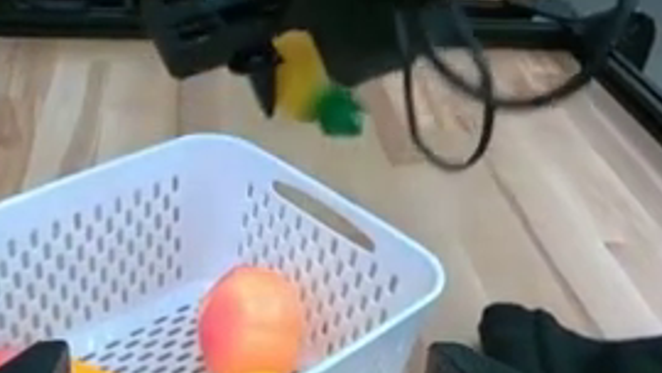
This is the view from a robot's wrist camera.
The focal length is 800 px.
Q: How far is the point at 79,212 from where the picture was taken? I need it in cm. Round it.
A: 36 centimeters.
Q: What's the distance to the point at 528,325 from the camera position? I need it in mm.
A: 394 millimeters.
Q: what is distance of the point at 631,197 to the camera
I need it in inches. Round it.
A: 22 inches.
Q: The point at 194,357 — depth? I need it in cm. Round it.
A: 36 centimeters.
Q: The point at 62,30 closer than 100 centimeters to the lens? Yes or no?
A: Yes.
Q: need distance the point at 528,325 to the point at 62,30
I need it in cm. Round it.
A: 47 centimeters.
